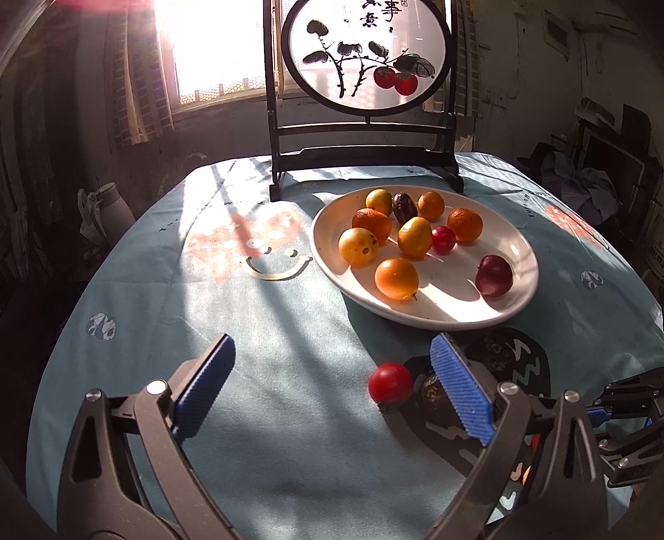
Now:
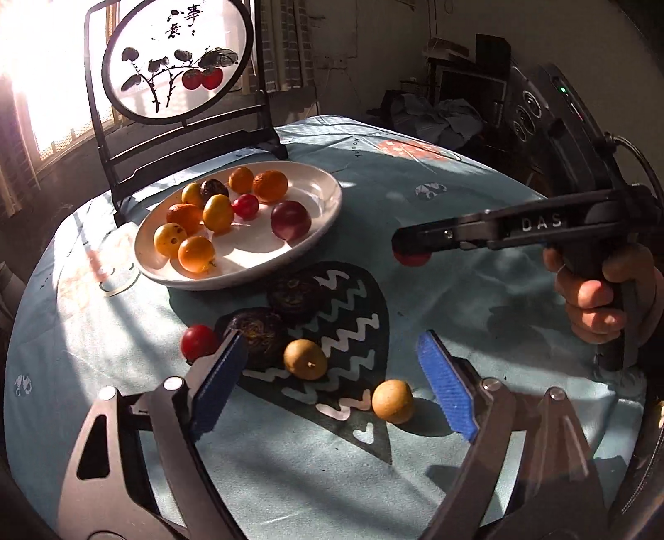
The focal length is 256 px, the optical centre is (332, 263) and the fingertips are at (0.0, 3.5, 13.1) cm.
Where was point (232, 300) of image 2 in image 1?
[425, 342]
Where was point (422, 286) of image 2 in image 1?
[583, 382]
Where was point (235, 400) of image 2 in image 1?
[411, 449]
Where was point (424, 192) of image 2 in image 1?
[587, 280]
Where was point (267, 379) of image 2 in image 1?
[448, 436]
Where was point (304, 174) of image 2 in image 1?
[494, 223]
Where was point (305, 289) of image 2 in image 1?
[507, 358]
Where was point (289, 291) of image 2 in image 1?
[494, 356]
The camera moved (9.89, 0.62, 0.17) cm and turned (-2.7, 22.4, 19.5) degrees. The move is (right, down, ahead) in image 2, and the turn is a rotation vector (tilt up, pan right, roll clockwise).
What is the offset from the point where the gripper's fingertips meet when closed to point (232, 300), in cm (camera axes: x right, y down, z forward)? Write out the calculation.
In image 1: (425, 342)
Lens distortion: too large to triangulate
Estimated depth ≈ 20.6 cm
Right of the camera ≈ -8.6 cm
Down from the camera ≈ 3.2 cm
Offset = (right, down, depth) - fingertips = (-8.6, 3.2, 20.6) - (0.0, 3.5, 13.1) = (-8.6, -0.3, 7.5) cm
Between the fingers? no
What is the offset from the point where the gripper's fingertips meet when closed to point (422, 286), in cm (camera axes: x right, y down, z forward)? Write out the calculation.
In image 1: (583, 382)
Lens distortion: too large to triangulate
Estimated depth ≈ 21.3 cm
Right of the camera ≈ 7.9 cm
Down from the camera ≈ 2.0 cm
Offset = (right, down, depth) - fingertips = (7.9, 2.0, 21.3) - (0.0, 3.5, 13.1) = (7.9, -1.5, 8.2) cm
Between the fingers? no
